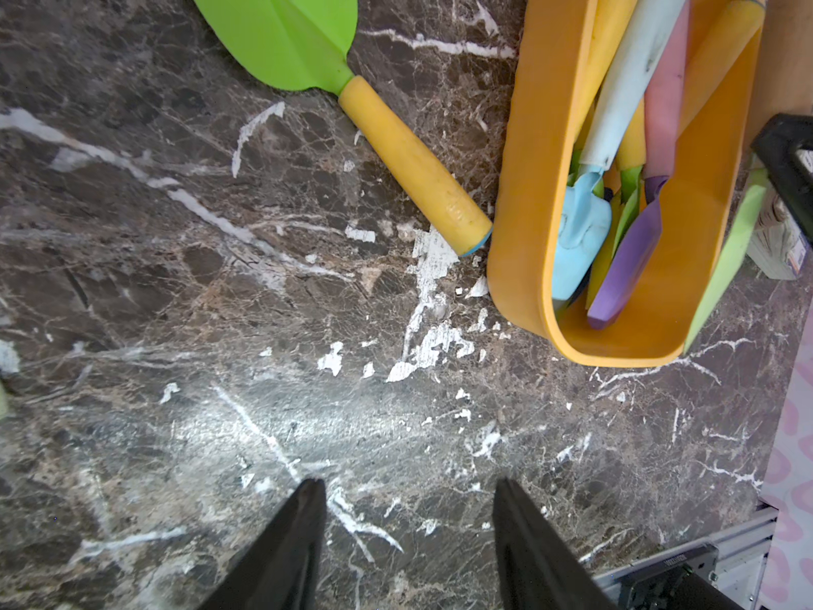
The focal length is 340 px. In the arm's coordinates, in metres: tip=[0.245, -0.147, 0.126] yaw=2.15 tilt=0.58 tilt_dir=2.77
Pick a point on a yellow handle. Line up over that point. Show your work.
Yellow handle: pixel (425, 179)
Where the gripper would land: (314, 370)
Offset right in the picture: about 0.053 m
Offset up in the picture: about 0.098 m
Picture right, in the arm's axes = (cos(yaw), sin(yaw)) = (cos(2.15), sin(2.15)) = (-0.547, 0.837)
Picture up, in the arm's axes = (-sin(yaw), cos(yaw)) = (-0.837, -0.547)
Move = offset right * picture right + offset up * picture up = 0.053 * (-0.547, 0.837) + 0.098 * (-0.837, -0.547) = (-0.111, -0.009) m
Target = tip + move = (0.245, -0.147) + (-0.111, -0.009) = (0.134, -0.156) m
Length of the move = sqrt((-0.111)^2 + (-0.009)^2) = 0.111 m
Already lined up (within 0.02 m)? 0.111 >= 0.02, so no
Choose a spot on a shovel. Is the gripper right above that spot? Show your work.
Shovel: pixel (289, 39)
Where the gripper would land: (314, 370)
Offset right in the picture: about -0.007 m
Offset up in the picture: about 0.157 m
Picture right, in the arm's axes = (cos(yaw), sin(yaw)) = (cos(2.15), sin(2.15)) = (-0.547, 0.837)
Picture up, in the arm's axes = (-sin(yaw), cos(yaw)) = (-0.837, -0.547)
Move = offset right * picture right + offset up * picture up = -0.007 * (-0.547, 0.837) + 0.157 * (-0.837, -0.547) = (-0.128, -0.092) m
Target = tip + move = (0.245, -0.147) + (-0.128, -0.092) = (0.117, -0.239) m
Length of the move = sqrt((-0.128)^2 + (-0.092)^2) = 0.158 m
Lined up (within 0.02 m)? 0.158 >= 0.02, so no
